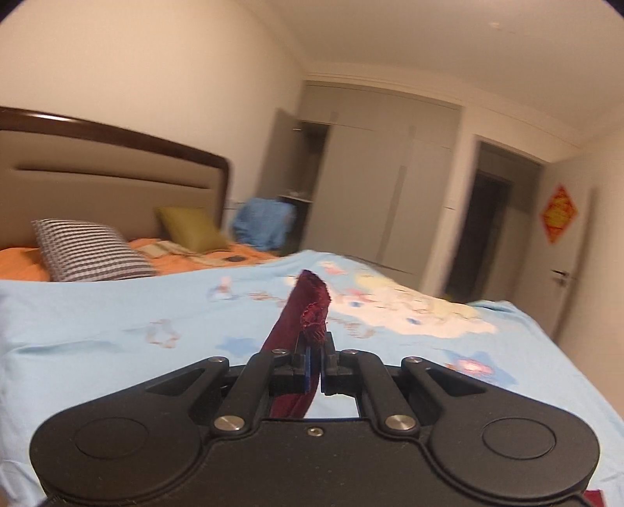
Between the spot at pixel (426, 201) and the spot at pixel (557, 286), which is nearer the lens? The spot at pixel (557, 286)
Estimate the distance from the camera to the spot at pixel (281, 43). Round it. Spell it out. Two hundred twenty-eight centimetres
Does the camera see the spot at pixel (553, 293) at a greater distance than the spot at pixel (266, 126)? Nope
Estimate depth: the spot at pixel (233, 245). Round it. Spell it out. One hundred ninety centimetres
